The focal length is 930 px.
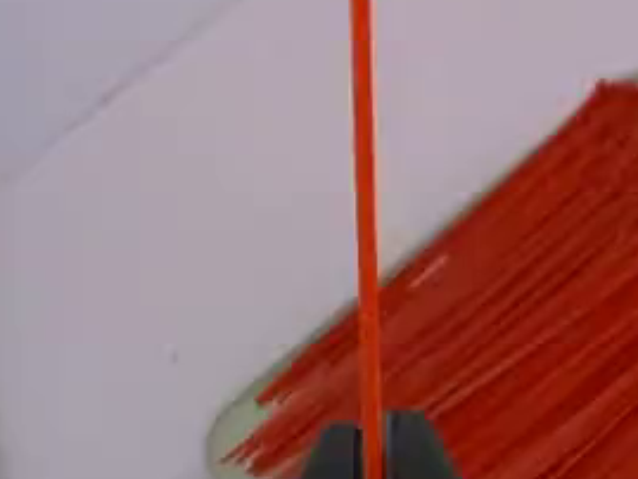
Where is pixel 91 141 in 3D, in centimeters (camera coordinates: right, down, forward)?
(-21.1, -9.3, 87.2)

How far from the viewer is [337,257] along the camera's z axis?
2.073ft

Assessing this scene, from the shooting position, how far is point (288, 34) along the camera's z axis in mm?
828

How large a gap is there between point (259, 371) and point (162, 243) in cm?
16.9

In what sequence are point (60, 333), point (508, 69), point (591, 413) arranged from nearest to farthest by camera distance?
point (591, 413), point (508, 69), point (60, 333)

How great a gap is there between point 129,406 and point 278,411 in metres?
0.123

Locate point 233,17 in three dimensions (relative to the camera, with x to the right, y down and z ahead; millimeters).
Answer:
(-83, -216, 892)

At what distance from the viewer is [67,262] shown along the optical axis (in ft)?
2.535

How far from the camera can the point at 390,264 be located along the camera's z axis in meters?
0.604

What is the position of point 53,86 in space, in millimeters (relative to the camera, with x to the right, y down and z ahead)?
(-250, -145, 881)

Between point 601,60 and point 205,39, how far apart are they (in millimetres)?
413

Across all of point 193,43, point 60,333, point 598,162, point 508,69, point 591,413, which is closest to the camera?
point 591,413

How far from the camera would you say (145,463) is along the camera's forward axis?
60.6 centimetres

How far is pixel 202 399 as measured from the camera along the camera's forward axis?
0.614 metres

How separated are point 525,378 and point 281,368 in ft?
0.523

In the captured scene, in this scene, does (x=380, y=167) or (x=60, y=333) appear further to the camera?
(x=60, y=333)

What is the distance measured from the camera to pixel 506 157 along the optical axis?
61.4cm

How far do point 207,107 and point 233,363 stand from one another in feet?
0.928

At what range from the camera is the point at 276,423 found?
57.1 cm

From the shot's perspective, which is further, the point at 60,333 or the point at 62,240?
the point at 62,240

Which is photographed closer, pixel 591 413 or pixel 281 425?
pixel 591 413

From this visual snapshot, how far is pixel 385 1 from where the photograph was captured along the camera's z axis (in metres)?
0.790

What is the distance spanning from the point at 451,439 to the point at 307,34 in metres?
0.431
